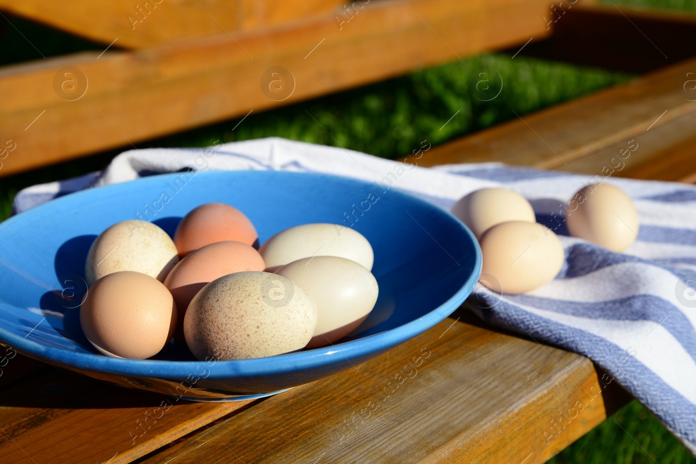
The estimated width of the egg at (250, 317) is 4 centimetres.
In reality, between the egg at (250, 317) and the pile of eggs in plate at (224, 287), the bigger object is the pile of eggs in plate.
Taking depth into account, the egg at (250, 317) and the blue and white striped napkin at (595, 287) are 22 centimetres apart.
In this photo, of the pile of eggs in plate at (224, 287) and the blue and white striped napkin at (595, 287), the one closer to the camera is the pile of eggs in plate.
